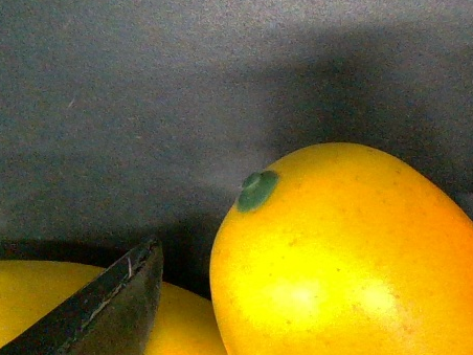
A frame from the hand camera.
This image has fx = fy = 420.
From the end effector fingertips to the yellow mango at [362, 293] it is 1.3 in.
